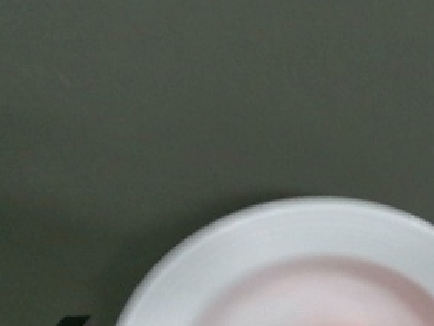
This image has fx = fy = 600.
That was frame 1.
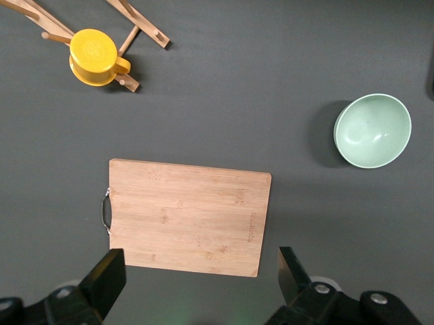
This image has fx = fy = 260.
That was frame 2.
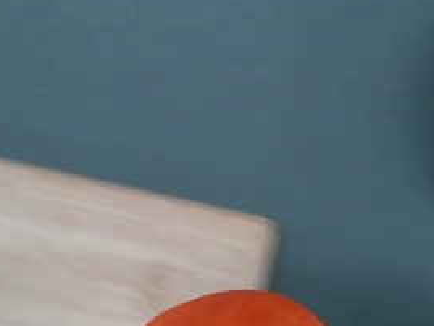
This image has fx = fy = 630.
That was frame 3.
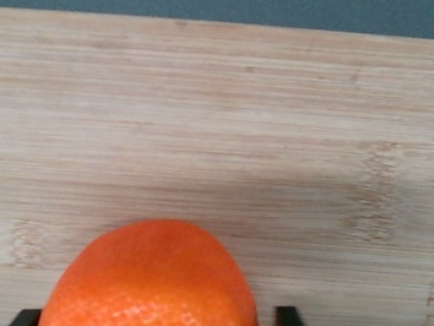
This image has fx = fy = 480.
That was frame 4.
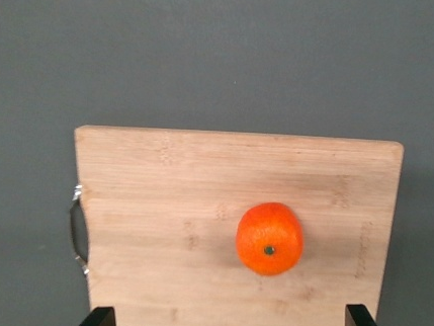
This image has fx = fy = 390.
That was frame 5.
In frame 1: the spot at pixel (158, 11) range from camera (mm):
308
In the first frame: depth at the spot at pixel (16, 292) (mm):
357
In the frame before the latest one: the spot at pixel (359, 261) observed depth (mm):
175
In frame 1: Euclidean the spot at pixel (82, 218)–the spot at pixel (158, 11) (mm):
119
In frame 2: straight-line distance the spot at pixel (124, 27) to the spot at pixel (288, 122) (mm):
362
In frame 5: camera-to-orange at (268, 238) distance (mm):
360
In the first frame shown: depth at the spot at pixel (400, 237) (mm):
285
